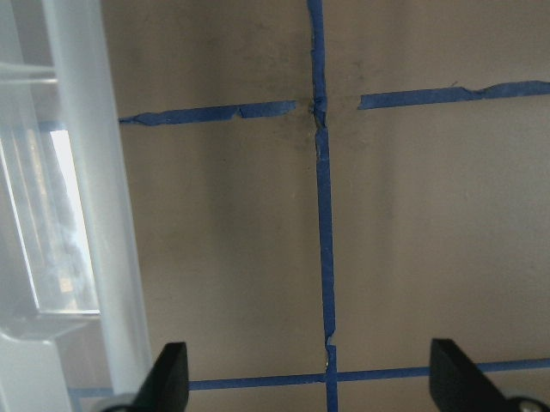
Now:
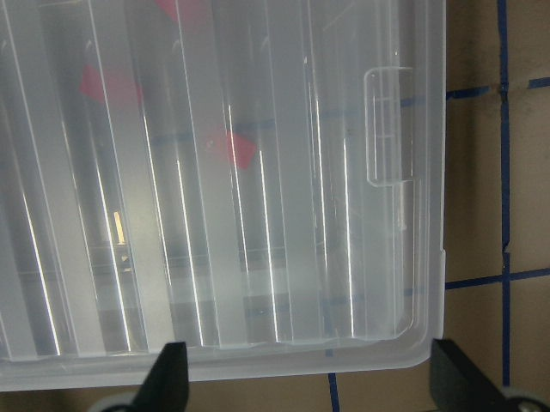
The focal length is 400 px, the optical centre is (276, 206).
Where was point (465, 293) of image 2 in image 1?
[273, 394]
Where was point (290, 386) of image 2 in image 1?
out of view
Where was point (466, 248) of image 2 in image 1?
[271, 336]
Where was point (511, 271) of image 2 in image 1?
[338, 370]
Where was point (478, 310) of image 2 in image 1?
out of view
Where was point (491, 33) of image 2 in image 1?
[295, 13]
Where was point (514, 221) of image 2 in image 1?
[341, 304]
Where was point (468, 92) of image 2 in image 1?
[262, 109]
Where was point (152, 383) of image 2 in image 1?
on the gripper
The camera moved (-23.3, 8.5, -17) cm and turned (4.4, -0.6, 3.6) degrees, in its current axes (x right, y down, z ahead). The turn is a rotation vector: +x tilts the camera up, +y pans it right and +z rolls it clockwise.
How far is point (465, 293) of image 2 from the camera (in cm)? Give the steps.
In image 1: (273, 394)
Lens distortion: small
Without the rotation = (273, 394) rotated by (-4.4, 0.6, -3.6) degrees = (290, 433)
Parallax in x = 290 - 465 = -175 px
Pixels from centre = 290 - 276 = 14 px
Depth = (focal length × move right - pixels from centre × move ahead) / parallax = (400 × (-23.3) - 14 × (-17)) / (-175) = (-9320 - (-238)) / (-175) = -9082 / (-175) = 51.9 cm
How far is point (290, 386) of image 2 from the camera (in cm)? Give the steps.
In image 1: out of view, so can't triangulate
Depth ≈ 55.1 cm
